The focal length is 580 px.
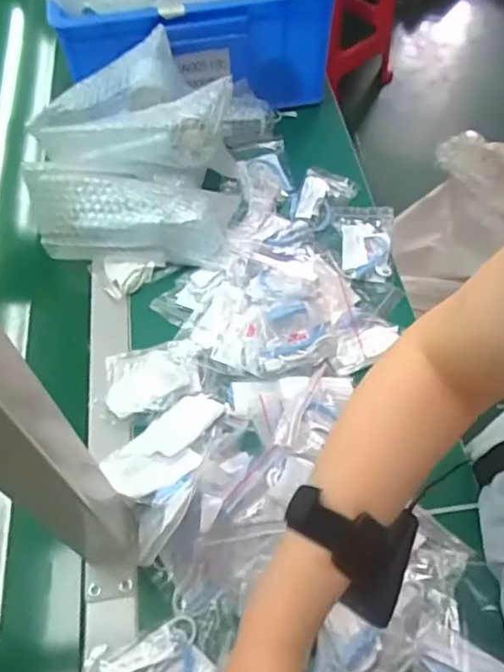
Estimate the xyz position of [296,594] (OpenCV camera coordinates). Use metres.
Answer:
(0.024, 0.143, 0.328)

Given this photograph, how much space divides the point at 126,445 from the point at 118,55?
450mm

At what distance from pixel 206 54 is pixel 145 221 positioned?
9.78 inches

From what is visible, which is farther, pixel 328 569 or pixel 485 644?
pixel 485 644

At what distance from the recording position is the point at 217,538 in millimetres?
429

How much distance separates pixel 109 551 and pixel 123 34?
1.794ft

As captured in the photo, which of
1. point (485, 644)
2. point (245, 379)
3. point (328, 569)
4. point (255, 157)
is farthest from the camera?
point (255, 157)

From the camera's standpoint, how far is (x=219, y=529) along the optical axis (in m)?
0.43

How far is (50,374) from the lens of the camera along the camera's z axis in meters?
0.91

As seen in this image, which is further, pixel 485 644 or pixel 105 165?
pixel 105 165

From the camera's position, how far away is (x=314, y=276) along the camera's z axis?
603 millimetres

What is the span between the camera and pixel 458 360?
31.9 centimetres

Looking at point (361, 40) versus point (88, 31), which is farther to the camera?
point (361, 40)

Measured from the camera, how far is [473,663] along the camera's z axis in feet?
1.44

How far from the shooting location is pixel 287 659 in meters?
0.32

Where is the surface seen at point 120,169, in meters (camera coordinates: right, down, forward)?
(-0.141, -0.180, 0.611)

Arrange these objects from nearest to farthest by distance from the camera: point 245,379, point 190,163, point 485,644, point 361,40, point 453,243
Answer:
1. point 485,644
2. point 245,379
3. point 190,163
4. point 453,243
5. point 361,40

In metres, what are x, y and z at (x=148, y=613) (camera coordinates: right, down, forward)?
(-0.081, 0.217, 0.461)

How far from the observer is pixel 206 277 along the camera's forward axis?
60.3 cm

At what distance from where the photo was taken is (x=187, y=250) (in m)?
0.61

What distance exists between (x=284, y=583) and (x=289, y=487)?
13.6cm

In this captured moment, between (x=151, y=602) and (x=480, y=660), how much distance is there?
24.9cm

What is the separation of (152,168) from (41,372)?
437 millimetres
